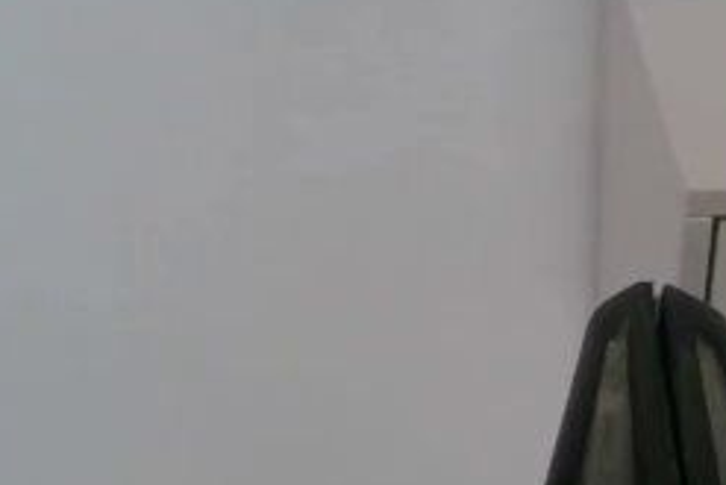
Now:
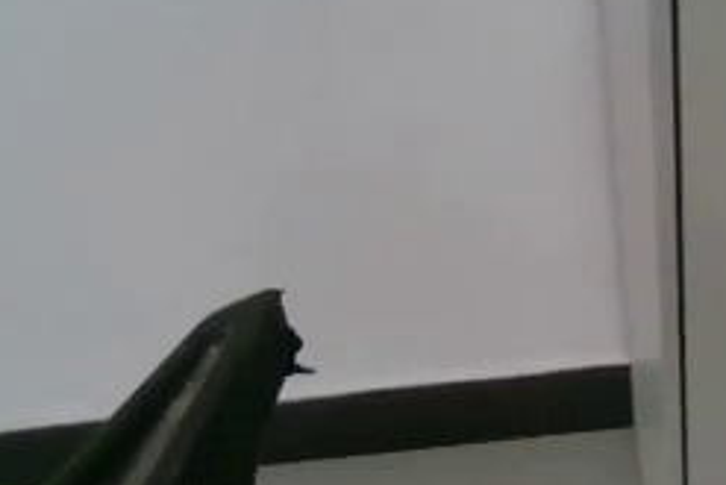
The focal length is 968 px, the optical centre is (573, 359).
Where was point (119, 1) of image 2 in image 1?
[159, 403]
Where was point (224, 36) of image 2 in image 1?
[253, 431]
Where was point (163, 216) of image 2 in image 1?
out of view
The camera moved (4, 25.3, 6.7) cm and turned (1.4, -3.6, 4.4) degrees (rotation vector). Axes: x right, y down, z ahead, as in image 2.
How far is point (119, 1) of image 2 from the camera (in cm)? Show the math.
Match in image 1: (159, 403)
Lens distortion: small
Without the rotation = (159, 403) rotated by (-1.4, 3.6, -4.4) degrees = (234, 454)
Shift in y = 454 - 1 = 453 px
Pixels from centre = 454 - 359 = 95 px
Depth = (focal length * move down - pixels from centre * move ahead) / shift = (968 * 25.3 - 95 * 6.7) / 453 = (24490.4 - 636.5) / 453 = 23853.9 / 453 = 52.7 cm
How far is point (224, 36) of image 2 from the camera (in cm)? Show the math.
Match in image 1: (253, 431)
Lens distortion: small
Without the rotation = (253, 431) rotated by (-1.4, 3.6, -4.4) degrees = (326, 475)
Shift in y = 475 - 36 = 439 px
Pixels from centre = 475 - 359 = 116 px
Depth = (focal length * move down - pixels from centre * move ahead) / shift = (968 * 25.3 - 116 * 6.7) / 439 = (24490.4 - 777.2) / 439 = 23713.2 / 439 = 54.0 cm
